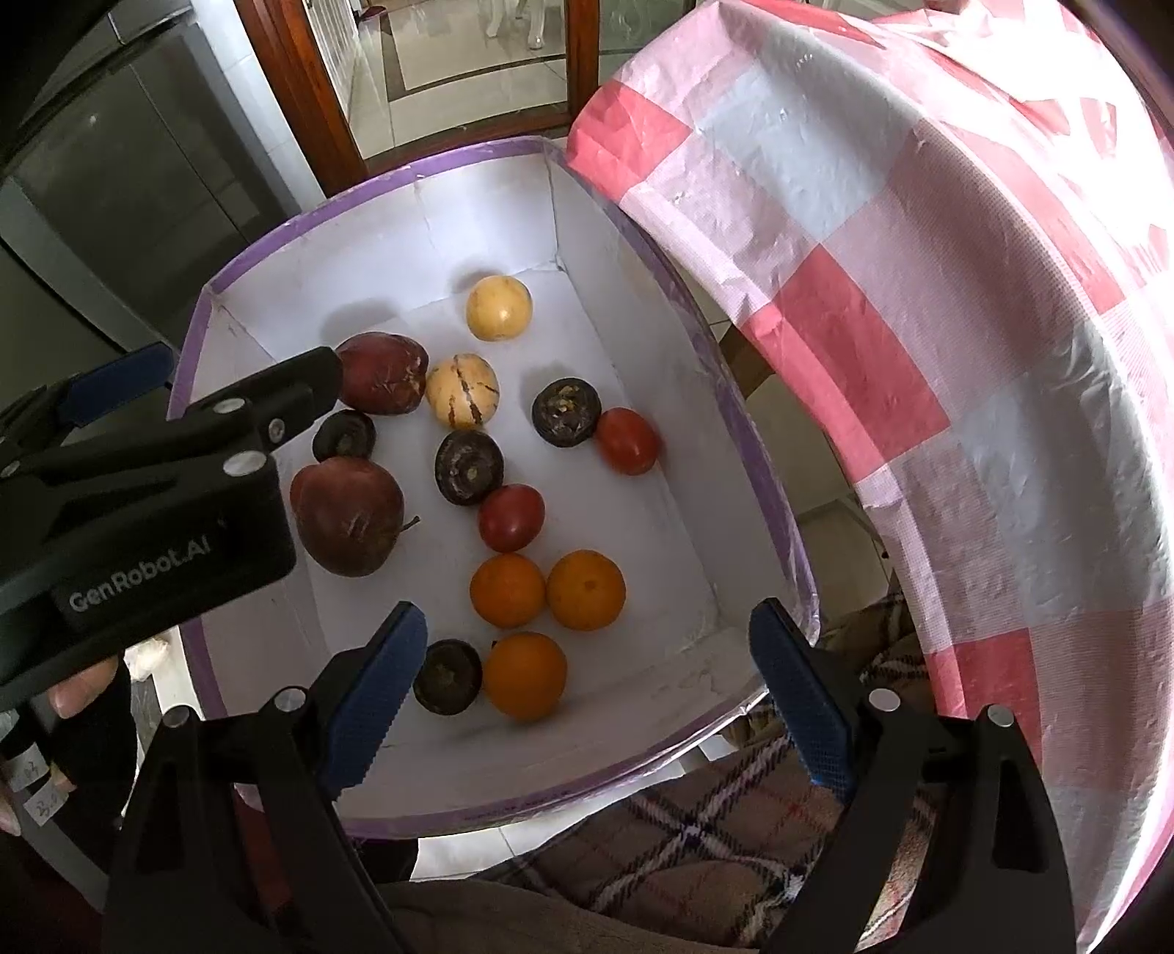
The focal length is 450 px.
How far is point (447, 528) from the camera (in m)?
0.26
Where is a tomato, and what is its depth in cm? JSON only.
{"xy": [512, 518], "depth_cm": 23.6}
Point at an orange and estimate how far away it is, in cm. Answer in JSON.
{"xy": [525, 676], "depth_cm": 20.8}
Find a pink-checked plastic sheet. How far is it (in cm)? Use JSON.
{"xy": [918, 331], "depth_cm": 8.2}
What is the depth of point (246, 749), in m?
0.05
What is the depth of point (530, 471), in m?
0.27
